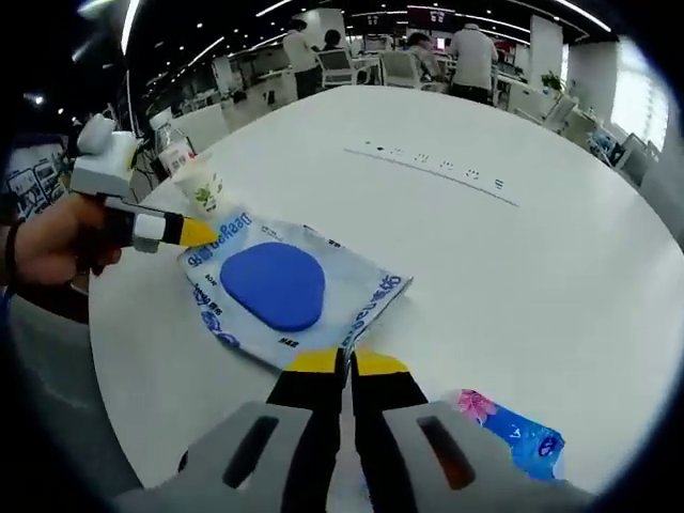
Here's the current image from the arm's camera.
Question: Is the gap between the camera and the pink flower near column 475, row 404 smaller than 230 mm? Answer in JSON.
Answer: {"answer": true}

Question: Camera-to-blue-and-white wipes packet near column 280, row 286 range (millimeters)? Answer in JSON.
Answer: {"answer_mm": 178}

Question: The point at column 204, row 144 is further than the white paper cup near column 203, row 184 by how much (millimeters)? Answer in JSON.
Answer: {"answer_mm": 1259}

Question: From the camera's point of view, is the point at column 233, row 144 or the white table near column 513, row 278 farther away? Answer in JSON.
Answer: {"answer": "point at column 233, row 144"}

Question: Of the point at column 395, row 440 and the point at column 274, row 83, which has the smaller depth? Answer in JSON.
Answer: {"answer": "point at column 395, row 440"}

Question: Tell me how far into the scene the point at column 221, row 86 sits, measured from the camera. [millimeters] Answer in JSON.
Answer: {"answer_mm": 3590}

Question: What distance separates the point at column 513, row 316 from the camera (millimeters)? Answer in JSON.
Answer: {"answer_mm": 149}

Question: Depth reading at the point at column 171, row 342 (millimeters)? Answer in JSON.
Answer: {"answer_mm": 169}

